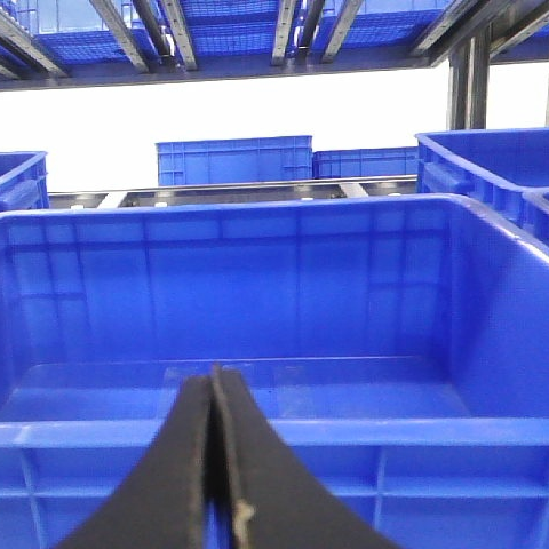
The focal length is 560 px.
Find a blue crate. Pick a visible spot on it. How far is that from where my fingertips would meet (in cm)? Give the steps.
Where the fingertips would meet: at (215, 416), depth ≈ 11.7 cm
Blue crate: at (259, 159), depth ≈ 153.6 cm
Ahead = object depth − fingertip depth = 153.6 − 11.7 = 141.9 cm
Right of the fingertips ≈ 15.5 cm
Down from the fingertips ≈ -31.0 cm
Distance = √(ahead² + right² + down²) = √(141.9² + 15.5² + (-31.0)²) = 146.1 cm
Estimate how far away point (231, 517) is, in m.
0.07
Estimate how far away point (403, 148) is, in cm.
182.3
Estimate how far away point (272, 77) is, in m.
2.09
